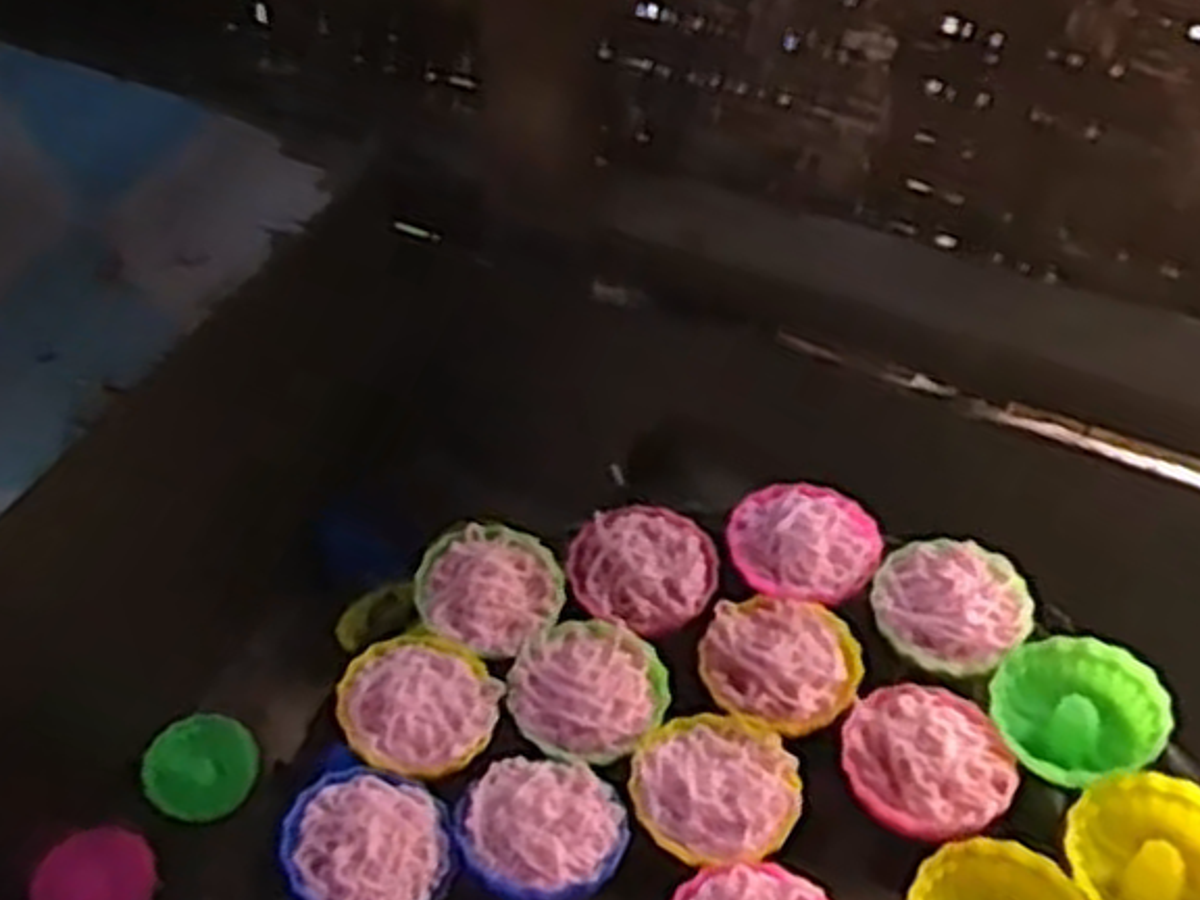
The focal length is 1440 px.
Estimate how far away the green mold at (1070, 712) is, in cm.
55.6
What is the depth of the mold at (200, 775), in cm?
78.9
